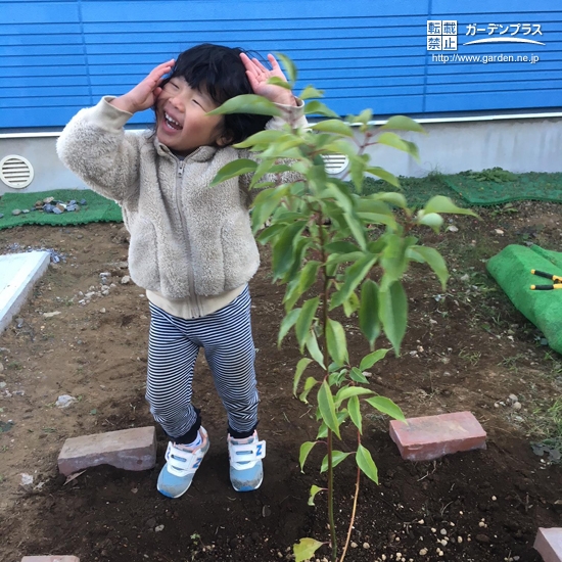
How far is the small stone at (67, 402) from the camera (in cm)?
246.7
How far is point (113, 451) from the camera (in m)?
2.031
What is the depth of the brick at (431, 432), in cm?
204.1
